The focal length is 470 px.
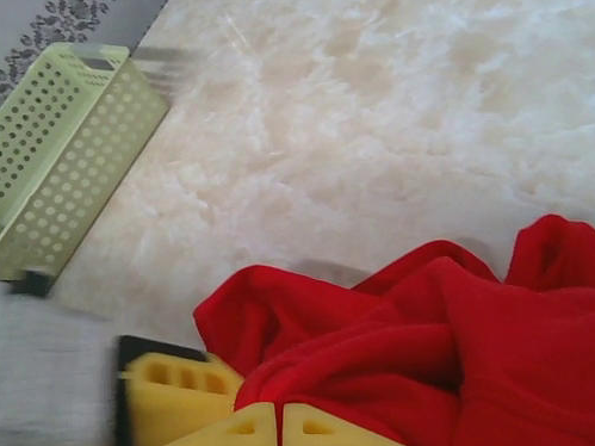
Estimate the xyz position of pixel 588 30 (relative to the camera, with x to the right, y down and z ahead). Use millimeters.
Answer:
(216, -142, 365)

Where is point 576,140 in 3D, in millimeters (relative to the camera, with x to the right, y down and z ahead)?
(188, -56, 328)

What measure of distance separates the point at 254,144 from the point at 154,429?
1.101 ft

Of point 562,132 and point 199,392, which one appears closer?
point 199,392

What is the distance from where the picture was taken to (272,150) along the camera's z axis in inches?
17.84

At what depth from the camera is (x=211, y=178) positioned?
0.473 metres

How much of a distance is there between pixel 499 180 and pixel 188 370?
255 mm

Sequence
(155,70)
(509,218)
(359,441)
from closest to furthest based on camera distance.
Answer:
(359,441)
(509,218)
(155,70)

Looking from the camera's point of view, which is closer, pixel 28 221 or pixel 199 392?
pixel 199 392

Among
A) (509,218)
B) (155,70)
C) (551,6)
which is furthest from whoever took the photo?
(155,70)

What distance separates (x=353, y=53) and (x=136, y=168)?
0.888 feet

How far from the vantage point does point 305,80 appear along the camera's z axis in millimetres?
481

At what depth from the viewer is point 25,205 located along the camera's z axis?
1.488 feet

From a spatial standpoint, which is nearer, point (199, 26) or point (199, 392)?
point (199, 392)

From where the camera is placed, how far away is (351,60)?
46.5 centimetres

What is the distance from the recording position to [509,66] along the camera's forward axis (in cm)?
38.1

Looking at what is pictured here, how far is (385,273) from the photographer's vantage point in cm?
32.6

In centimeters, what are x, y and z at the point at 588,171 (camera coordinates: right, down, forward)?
(18.8, -3.3, 31.4)

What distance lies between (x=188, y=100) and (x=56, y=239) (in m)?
0.218

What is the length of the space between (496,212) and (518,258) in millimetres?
52

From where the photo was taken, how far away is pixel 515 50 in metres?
0.386

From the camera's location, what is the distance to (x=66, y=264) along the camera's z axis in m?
0.511

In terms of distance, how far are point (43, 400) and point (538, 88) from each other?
379 millimetres
